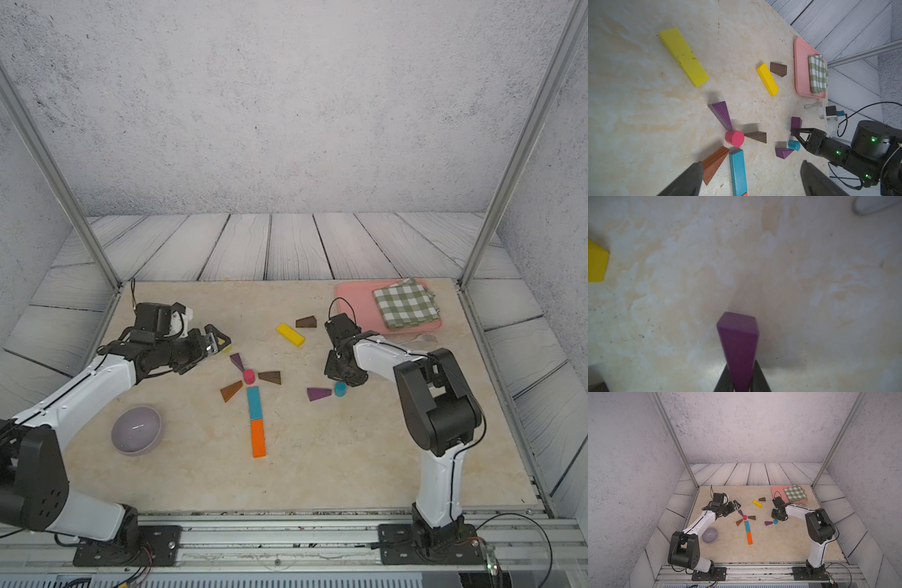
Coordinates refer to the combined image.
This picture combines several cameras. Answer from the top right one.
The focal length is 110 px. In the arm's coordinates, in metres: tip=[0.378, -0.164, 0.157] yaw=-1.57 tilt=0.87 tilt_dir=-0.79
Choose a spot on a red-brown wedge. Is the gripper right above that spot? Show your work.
Red-brown wedge: at (716, 160)
Going straight down, the gripper lands at: (699, 139)
Offset right in the picture ~ 0.023 m
Offset up in the picture ~ -0.033 m
Picture right, in the arm's axes = (cos(yaw), sin(yaw)) = (cos(-1.57), sin(-1.57)) = (0.001, -1.000)
Picture up, in the arm's axes = (-sin(yaw), cos(yaw)) = (1.000, 0.001)
Move = offset right * picture right + offset up * picture up = 0.023 * (0.001, -1.000) + (-0.033) * (1.000, 0.001) = (-0.033, -0.023) m
Target = tip + move = (0.378, -0.164) + (-0.033, -0.023) = (0.345, -0.187) m
Distance to move = sqrt((-0.033)**2 + (-0.023)**2) = 0.040 m
Lined up (within 0.02 m)? 0.040 >= 0.02, so no
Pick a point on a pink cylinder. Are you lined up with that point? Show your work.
Pink cylinder: at (735, 138)
Going straight down, the gripper lands at: (699, 139)
Offset right in the picture ~ 0.059 m
Offset up in the picture ~ 0.000 m
Picture right, in the arm's axes = (cos(yaw), sin(yaw)) = (cos(-1.57), sin(-1.57)) = (0.001, -1.000)
Picture up, in the arm's axes = (-sin(yaw), cos(yaw)) = (1.000, 0.001)
Move = offset right * picture right + offset up * picture up = 0.059 * (0.001, -1.000) + 0.000 * (1.000, 0.001) = (0.000, -0.059) m
Target = tip + move = (0.378, -0.164) + (0.000, -0.059) = (0.378, -0.223) m
Distance to move = sqrt(0.000**2 + (-0.059)**2) = 0.059 m
Lined up (within 0.02 m)? 0.059 >= 0.02, so no
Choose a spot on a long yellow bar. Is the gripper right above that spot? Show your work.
Long yellow bar: at (684, 57)
Going straight down, the gripper lands at: (699, 139)
Offset right in the picture ~ -0.034 m
Offset up in the picture ~ 0.133 m
Picture right, in the arm's axes = (cos(yaw), sin(yaw)) = (cos(-1.57), sin(-1.57)) = (0.001, -1.000)
Picture up, in the arm's axes = (-sin(yaw), cos(yaw)) = (1.000, 0.001)
Move = offset right * picture right + offset up * picture up = -0.034 * (0.001, -1.000) + 0.133 * (1.000, 0.001) = (0.133, 0.034) m
Target = tip + move = (0.378, -0.164) + (0.133, 0.034) = (0.511, -0.130) m
Distance to move = sqrt(0.133**2 + 0.034**2) = 0.137 m
Lined up (within 0.02 m)? 0.137 >= 0.02, so no
